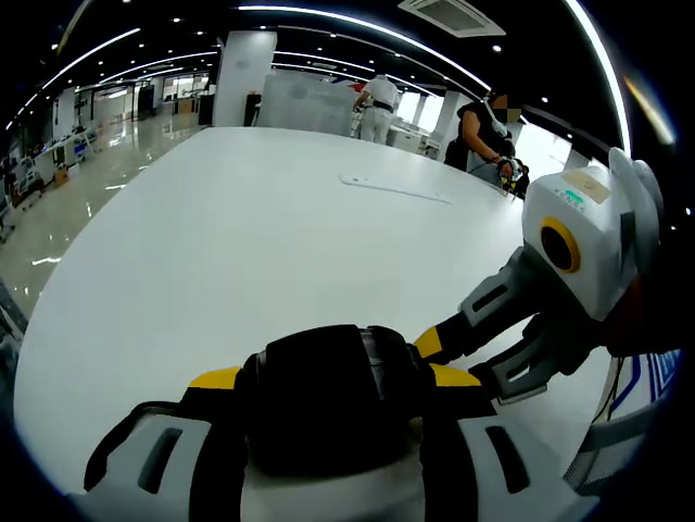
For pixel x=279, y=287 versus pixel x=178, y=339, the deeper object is pixel x=279, y=287.
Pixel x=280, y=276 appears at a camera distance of 221 mm.
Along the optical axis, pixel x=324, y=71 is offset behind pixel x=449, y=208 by 4091 mm.
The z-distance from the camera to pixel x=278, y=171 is 436 mm.
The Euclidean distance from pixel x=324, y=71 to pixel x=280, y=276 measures 6901 mm.
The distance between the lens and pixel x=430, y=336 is 143 mm.
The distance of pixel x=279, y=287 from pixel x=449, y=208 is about 475 mm.
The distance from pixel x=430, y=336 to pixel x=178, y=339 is 189 mm.
